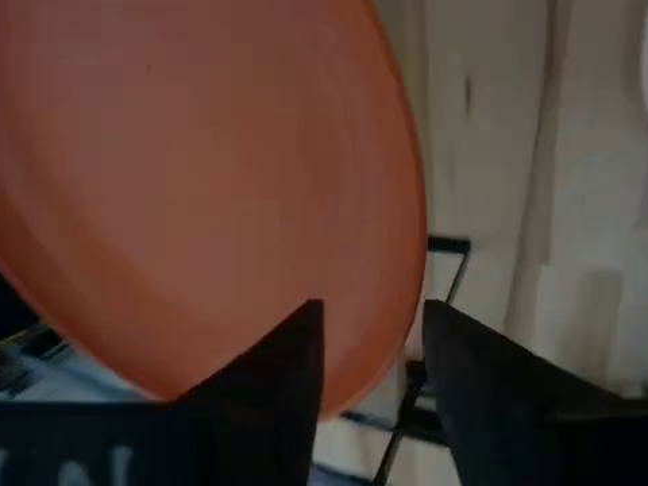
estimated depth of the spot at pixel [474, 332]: 8.5cm.
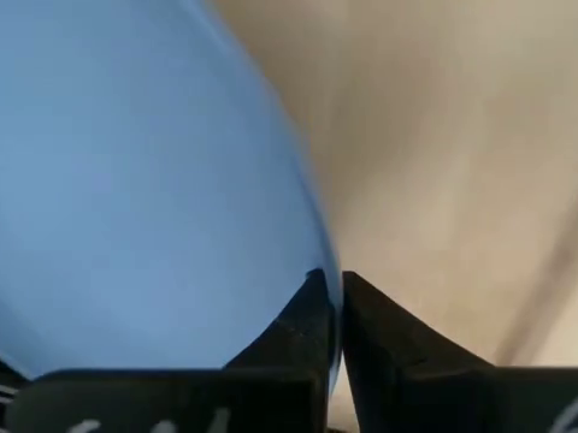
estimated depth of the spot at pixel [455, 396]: 4.4cm.
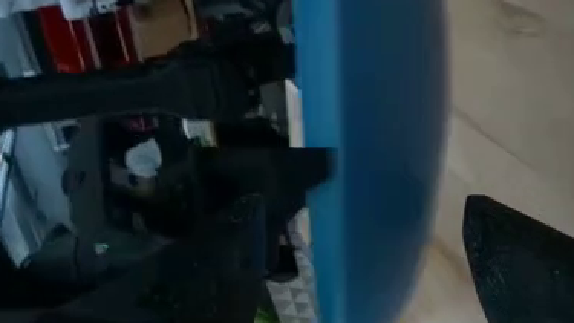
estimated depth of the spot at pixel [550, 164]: 28.3cm.
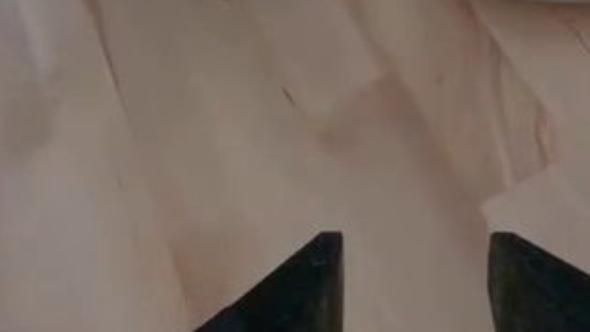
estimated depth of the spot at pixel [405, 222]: 26.1cm.
